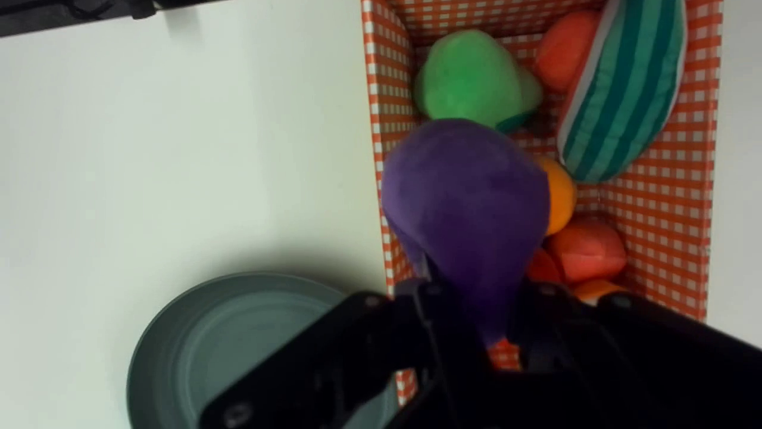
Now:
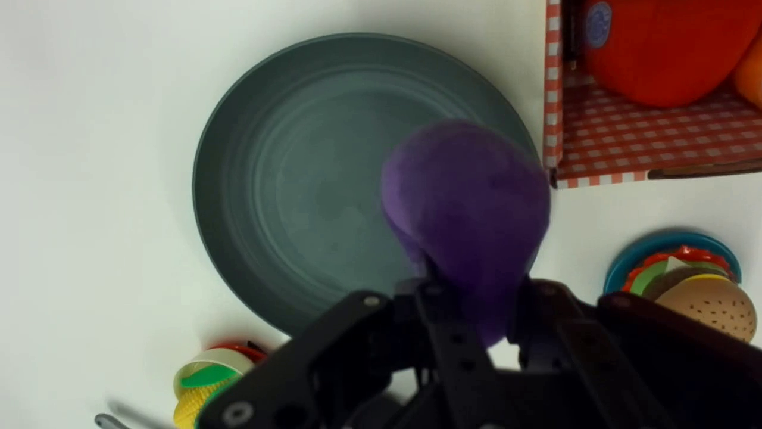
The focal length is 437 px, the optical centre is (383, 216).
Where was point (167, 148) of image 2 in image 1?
[113, 338]
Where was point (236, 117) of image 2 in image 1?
[171, 324]
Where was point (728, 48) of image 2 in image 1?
hidden
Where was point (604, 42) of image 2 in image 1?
hidden
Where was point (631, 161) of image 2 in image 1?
hidden
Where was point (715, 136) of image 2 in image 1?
hidden
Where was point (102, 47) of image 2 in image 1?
[69, 258]
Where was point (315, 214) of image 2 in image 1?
hidden
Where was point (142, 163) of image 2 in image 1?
[89, 350]
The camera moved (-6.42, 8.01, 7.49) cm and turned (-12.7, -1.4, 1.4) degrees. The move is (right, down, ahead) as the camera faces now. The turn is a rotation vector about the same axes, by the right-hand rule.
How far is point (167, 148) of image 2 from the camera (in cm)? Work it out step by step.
Match in image 1: (113, 338)
Lens distortion: small
Without the rotation = (113, 338) rotated by (12.7, 1.4, -1.4) degrees = (139, 243)
Disparity in y = 243 − 148 = 95 px
Pixels from centre = 243 − 216 = 27 px
Depth = (focal length × move down − pixels from centre × move ahead) / disparity = (437 × 8.01 − 27 × 7.49) / 95 = (3500.37 − 202.23) / 95 = 3298.14 / 95 = 34.7 cm
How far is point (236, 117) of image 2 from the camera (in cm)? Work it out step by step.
Match in image 1: (171, 324)
Lens distortion: small
Without the rotation = (171, 324) rotated by (12.7, 1.4, -1.4) degrees = (192, 229)
Disparity in y = 229 − 117 = 112 px
Pixels from centre = 229 − 216 = 13 px
Depth = (focal length × move down − pixels from centre × move ahead) / disparity = (437 × 8.01 − 13 × 7.49) / 112 = (3500.37 − 97.37) / 112 = 3403 / 112 = 30.4 cm
